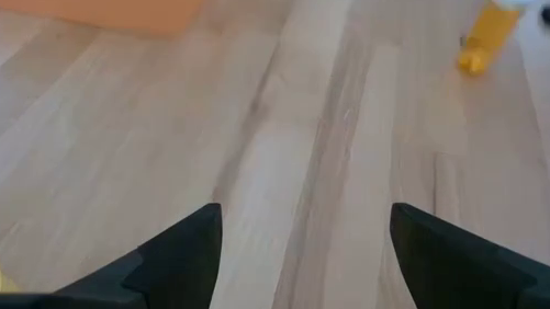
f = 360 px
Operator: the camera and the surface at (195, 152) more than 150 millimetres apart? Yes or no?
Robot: Yes
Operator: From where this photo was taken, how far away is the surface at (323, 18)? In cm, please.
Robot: The surface at (323, 18) sits about 30.4 centimetres away.
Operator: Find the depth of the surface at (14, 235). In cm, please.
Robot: Roughly 17.9 centimetres from the viewpoint.
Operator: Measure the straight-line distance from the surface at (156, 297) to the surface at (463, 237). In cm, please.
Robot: They're about 6.7 centimetres apart.
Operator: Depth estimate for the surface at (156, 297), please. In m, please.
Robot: The depth is 0.062 metres.
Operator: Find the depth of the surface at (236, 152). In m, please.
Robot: Approximately 0.214 metres.
